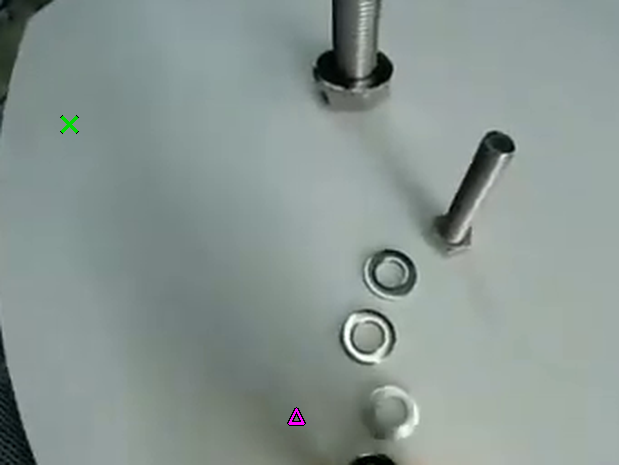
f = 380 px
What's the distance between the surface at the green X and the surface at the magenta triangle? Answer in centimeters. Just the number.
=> 21
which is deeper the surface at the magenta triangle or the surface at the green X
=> surface at the green X
